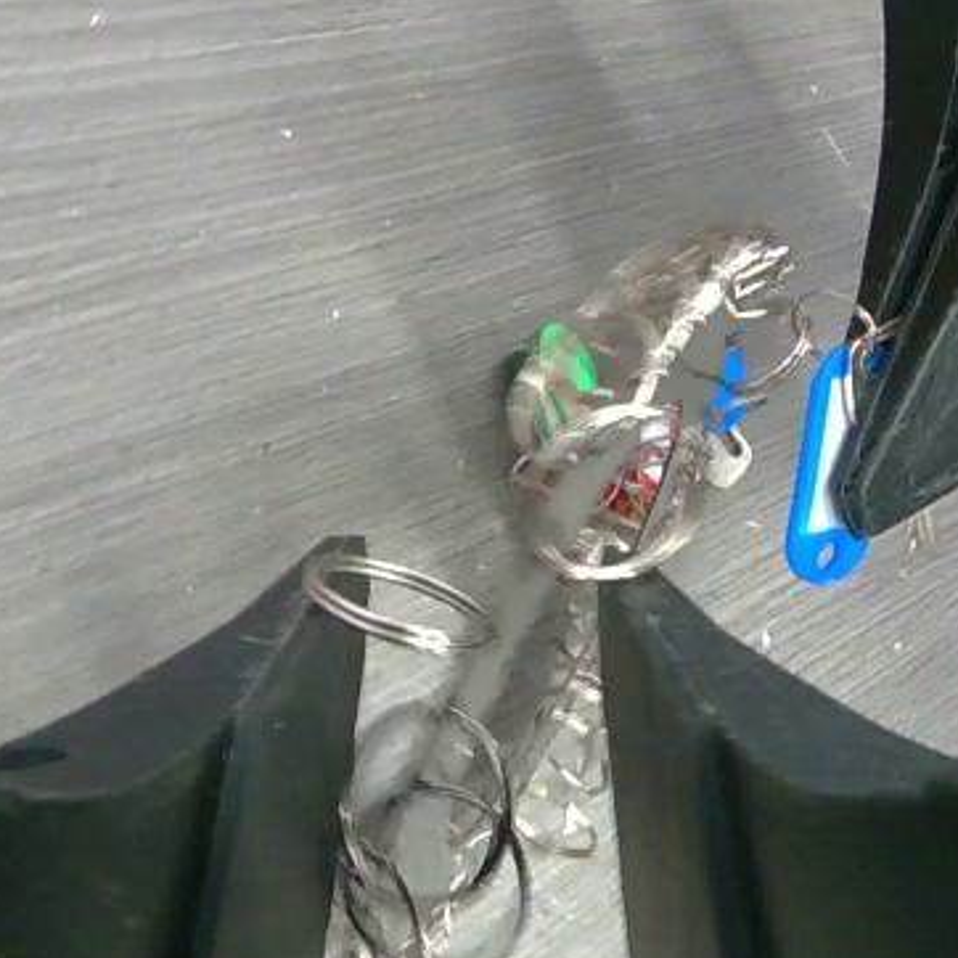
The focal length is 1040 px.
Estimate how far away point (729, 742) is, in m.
0.077
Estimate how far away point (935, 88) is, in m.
0.199
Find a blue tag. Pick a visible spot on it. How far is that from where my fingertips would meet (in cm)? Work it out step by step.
Where the fingertips would meet: pixel (477, 566), depth: about 14.9 cm
Blue tag: pixel (827, 469), depth: about 19.7 cm
Forward = object depth - fingertip depth = 19.7 - 14.9 = 4.8 cm
Right of the fingertips: about 6.6 cm
Down from the fingertips: about -1.3 cm
Total distance = sqrt(forward^2 + right^2 + down^2) = sqrt(4.8^2 + 6.6^2 + (-1.3)^2) = 8.3 cm
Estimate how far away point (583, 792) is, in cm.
24.8
